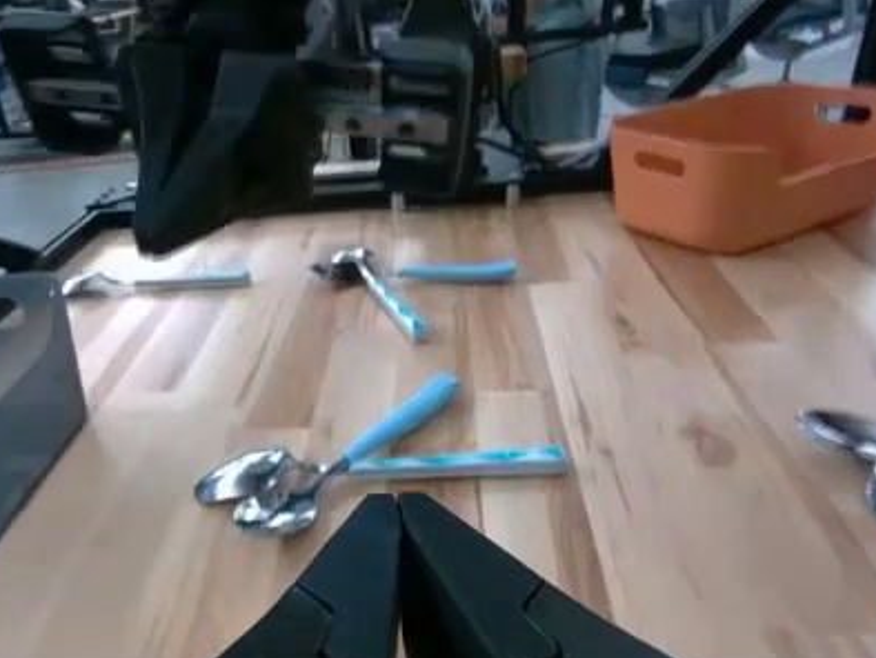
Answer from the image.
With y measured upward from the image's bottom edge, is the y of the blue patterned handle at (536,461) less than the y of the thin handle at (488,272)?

Yes

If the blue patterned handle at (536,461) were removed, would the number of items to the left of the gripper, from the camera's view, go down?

No

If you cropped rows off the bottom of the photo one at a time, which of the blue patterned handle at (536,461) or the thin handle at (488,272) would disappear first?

The blue patterned handle

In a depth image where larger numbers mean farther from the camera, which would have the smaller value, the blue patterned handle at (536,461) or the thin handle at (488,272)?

The blue patterned handle

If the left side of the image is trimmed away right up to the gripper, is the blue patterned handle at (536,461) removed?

No

